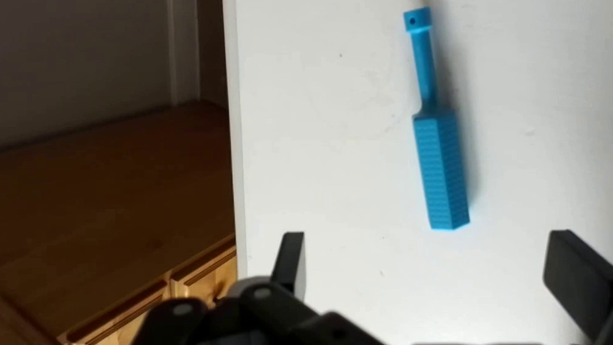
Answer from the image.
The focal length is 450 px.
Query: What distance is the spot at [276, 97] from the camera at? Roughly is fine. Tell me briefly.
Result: The spot at [276, 97] has a depth from the camera of 12 inches.
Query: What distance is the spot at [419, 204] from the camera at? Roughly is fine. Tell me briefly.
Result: The spot at [419, 204] has a depth from the camera of 10 inches.
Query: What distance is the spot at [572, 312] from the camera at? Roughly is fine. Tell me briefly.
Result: The spot at [572, 312] has a depth from the camera of 5 inches.
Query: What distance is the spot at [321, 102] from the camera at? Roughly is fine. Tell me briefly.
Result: The spot at [321, 102] has a depth from the camera of 11 inches.
